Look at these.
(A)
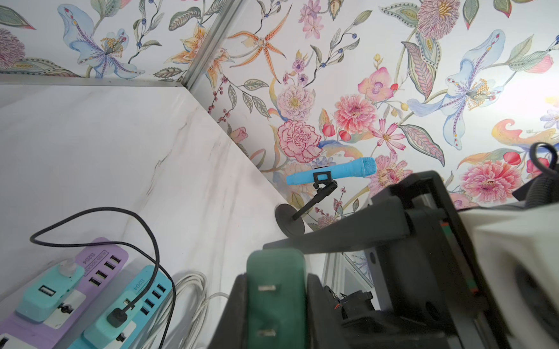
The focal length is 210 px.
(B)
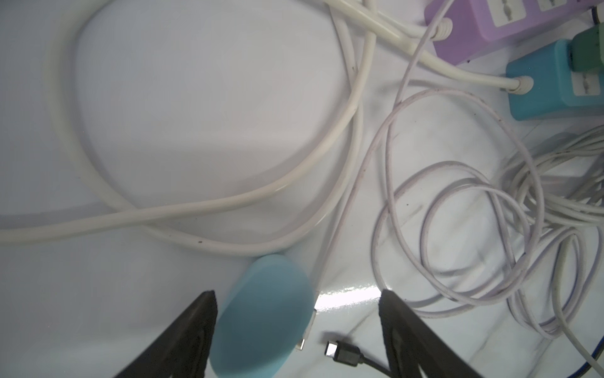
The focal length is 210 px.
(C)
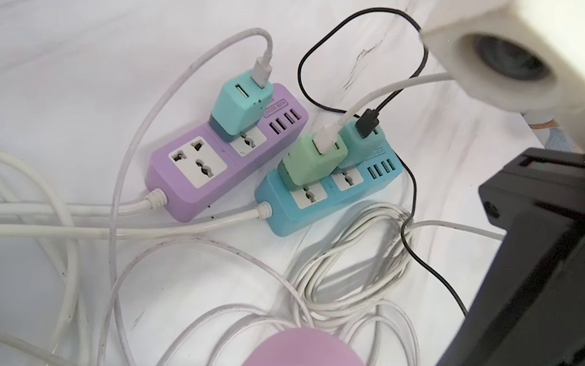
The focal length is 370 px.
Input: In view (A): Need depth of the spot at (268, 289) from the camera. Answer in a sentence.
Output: In camera coordinates, the spot at (268, 289) has a depth of 8.9 centimeters.
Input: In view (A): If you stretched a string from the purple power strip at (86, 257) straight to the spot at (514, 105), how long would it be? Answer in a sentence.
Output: The actual distance between the purple power strip at (86, 257) and the spot at (514, 105) is close to 89.8 centimeters.
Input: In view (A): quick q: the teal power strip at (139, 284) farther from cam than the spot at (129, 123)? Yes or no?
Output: no
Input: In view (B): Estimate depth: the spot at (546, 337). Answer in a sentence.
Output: The distance from the camera to the spot at (546, 337) is 17.0 centimeters.
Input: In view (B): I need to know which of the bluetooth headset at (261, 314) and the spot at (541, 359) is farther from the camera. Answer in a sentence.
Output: Between the bluetooth headset at (261, 314) and the spot at (541, 359), the greater distance from the camera belongs to the spot at (541, 359).
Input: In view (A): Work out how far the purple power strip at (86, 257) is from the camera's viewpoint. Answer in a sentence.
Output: The purple power strip at (86, 257) sits 27.0 centimeters from the camera.
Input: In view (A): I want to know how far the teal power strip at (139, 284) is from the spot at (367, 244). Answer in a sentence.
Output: The real-world distance between the teal power strip at (139, 284) and the spot at (367, 244) is approximately 31.1 centimeters.
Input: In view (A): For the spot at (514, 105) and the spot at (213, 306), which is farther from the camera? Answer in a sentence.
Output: When the spot at (514, 105) and the spot at (213, 306) are compared by camera distance, the farther is the spot at (514, 105).
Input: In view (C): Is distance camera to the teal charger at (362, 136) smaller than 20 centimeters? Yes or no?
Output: no
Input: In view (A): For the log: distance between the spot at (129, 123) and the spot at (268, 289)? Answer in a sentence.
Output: From the spot at (129, 123) to the spot at (268, 289) it is 52.2 centimeters.
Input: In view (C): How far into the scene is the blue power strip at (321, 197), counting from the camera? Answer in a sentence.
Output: The camera is separated from the blue power strip at (321, 197) by 32.8 centimeters.
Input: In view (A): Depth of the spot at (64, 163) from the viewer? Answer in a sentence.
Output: The spot at (64, 163) has a depth from the camera of 33.7 centimeters.
